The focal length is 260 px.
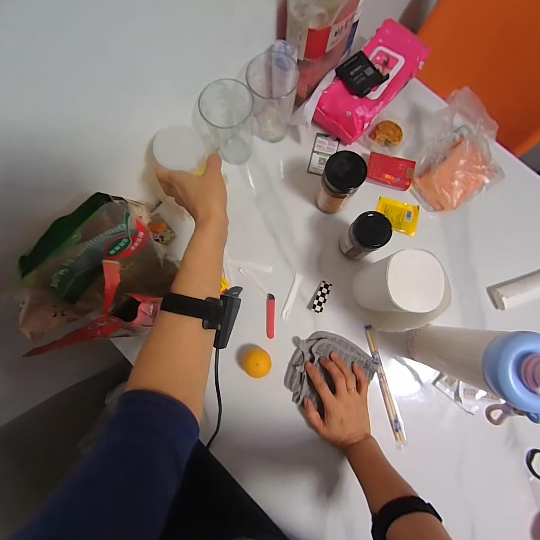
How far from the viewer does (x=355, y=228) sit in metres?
0.408

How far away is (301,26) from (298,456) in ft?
2.255

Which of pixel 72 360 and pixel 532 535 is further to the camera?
pixel 72 360

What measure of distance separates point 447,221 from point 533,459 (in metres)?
0.429

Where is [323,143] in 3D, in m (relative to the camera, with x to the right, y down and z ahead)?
(0.108, -0.255, 0.536)

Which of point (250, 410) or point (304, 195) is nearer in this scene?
point (250, 410)

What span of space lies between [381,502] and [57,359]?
0.859 metres

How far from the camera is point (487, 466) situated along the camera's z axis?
44.9 cm

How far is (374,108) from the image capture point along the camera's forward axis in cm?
47.2

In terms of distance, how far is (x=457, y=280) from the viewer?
19.38 inches

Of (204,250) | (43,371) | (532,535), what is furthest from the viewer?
(43,371)

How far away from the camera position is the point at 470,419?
17.72 inches

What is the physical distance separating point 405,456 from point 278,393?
23.5 centimetres

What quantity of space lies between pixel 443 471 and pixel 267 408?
31.7 centimetres

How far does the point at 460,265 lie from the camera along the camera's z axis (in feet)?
1.627

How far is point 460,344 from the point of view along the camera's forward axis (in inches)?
13.99

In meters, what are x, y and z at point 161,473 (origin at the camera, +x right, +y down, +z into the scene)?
(-0.081, 0.151, 0.196)

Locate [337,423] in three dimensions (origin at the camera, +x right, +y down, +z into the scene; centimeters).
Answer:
(10.9, 24.7, 42.5)

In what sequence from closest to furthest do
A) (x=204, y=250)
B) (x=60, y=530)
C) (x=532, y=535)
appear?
(x=60, y=530)
(x=204, y=250)
(x=532, y=535)

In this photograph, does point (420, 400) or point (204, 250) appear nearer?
point (204, 250)

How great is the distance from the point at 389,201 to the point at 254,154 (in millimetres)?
284

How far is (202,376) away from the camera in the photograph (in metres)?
0.284

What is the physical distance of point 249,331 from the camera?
0.488 metres
